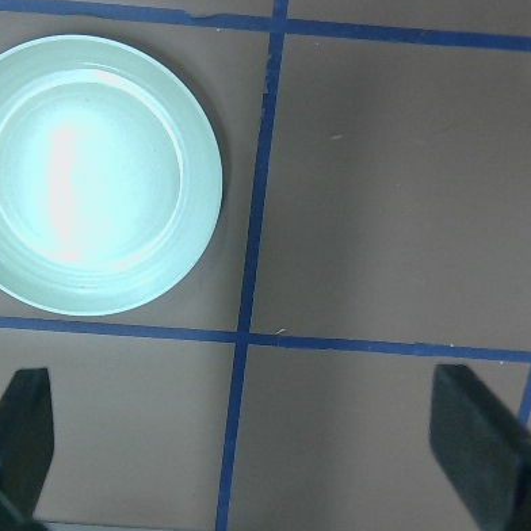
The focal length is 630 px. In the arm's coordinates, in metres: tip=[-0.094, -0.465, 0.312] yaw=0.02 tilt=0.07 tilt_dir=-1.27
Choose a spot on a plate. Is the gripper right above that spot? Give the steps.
Plate: at (80, 176)
Where the gripper would land: (213, 168)
Gap right in the picture ≈ -0.095 m
Gap up in the picture ≈ -0.006 m
Picture right, in the arm's axes = (cos(yaw), sin(yaw)) = (cos(0.02), sin(0.02)) = (1.000, 0.020)
Picture up, in the arm's axes = (-sin(yaw), cos(yaw)) = (-0.020, 1.000)
Move = gap right × picture right + gap up × picture up = -0.095 × (1.000, 0.020) + (-0.006) × (-0.020, 1.000) = (-0.095, -0.008) m
Goal = tip + move = (-0.094, -0.465) + (-0.095, -0.008) = (-0.189, -0.473) m
Length of the move = √((-0.095)² + (-0.008)²) = 0.095 m
Lined up (within 0.02 m)? 0.095 ≥ 0.02, so no
